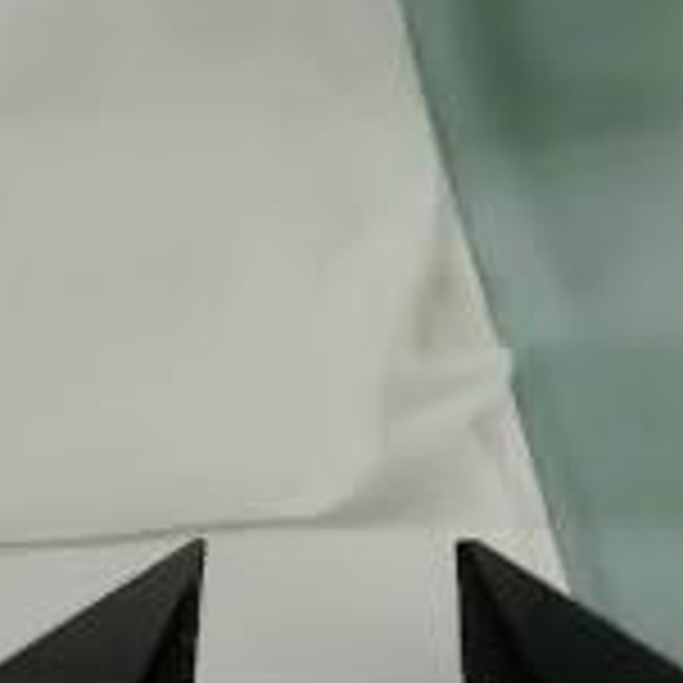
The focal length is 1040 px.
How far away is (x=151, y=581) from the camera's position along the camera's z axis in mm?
170

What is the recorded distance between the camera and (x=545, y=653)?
0.145m

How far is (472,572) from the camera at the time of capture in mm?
179

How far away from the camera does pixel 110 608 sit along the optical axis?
156 millimetres

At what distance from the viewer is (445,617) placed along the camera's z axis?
0.875ft

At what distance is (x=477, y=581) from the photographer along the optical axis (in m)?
0.176

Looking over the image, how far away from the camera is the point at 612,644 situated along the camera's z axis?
0.476 ft
